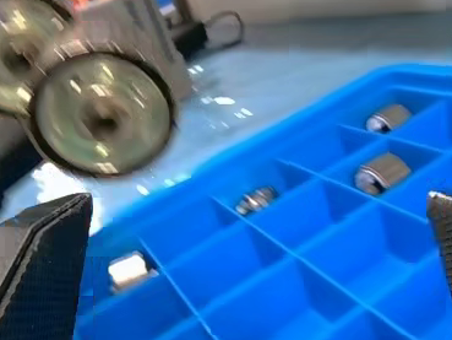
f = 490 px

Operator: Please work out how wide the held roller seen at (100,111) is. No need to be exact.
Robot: 3 cm.
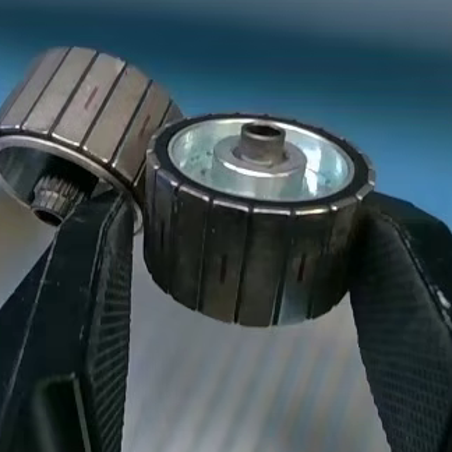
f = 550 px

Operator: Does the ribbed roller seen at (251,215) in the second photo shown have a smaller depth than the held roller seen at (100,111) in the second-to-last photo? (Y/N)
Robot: Y.
